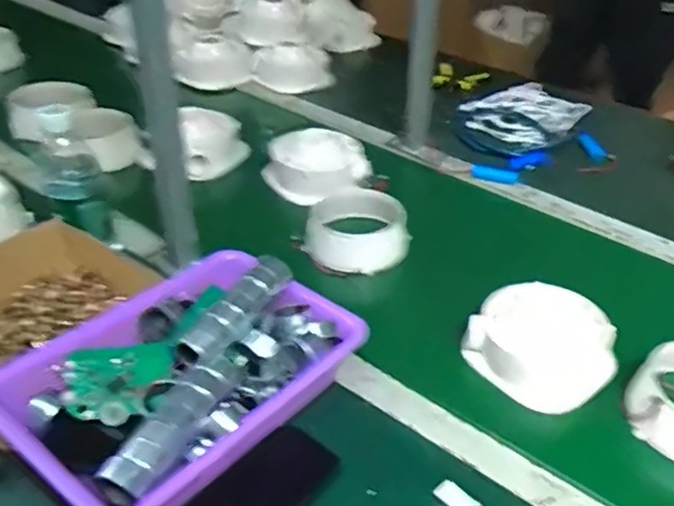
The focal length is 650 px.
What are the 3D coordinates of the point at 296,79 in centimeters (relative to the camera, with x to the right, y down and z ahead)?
(-7.0, -30.6, 117.7)

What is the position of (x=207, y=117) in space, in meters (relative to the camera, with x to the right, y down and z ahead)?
(-0.190, -0.202, 1.007)

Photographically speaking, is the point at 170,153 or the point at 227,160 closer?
the point at 170,153

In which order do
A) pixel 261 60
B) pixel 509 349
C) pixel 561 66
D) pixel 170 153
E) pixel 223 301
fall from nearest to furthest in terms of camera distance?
pixel 223 301
pixel 509 349
pixel 170 153
pixel 261 60
pixel 561 66

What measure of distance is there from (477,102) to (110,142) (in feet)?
1.915

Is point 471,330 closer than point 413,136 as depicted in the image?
Yes

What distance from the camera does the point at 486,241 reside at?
38.19 inches

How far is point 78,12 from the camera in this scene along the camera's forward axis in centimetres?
164.7

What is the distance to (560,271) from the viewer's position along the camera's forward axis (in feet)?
3.190

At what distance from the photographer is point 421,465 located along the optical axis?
1.812 ft

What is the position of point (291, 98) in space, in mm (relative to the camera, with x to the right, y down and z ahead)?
(-77, -268, 1154)

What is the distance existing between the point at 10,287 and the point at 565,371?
568mm

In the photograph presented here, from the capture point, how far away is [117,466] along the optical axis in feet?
1.549

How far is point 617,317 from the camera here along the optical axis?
38.11 inches

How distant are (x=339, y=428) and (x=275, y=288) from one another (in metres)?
0.150

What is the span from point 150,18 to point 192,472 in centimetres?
41.2

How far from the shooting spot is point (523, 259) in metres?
0.970

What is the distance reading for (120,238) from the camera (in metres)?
0.828

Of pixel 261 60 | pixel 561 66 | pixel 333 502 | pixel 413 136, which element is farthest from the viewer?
pixel 561 66

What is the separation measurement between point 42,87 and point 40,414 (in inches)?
26.83

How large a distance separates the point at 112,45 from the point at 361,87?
0.538 m

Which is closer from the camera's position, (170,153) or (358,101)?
(170,153)

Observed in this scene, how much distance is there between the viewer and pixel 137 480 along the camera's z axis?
47.4 centimetres
